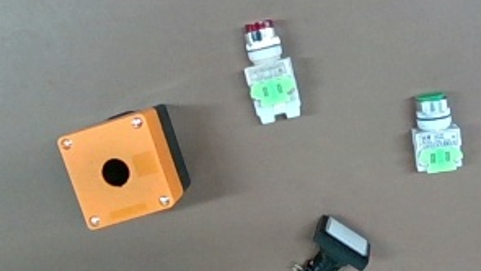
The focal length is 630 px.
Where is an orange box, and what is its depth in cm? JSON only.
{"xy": [124, 165], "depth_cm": 49.6}
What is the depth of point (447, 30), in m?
0.532
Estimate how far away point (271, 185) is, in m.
0.549
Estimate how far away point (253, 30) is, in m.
0.514
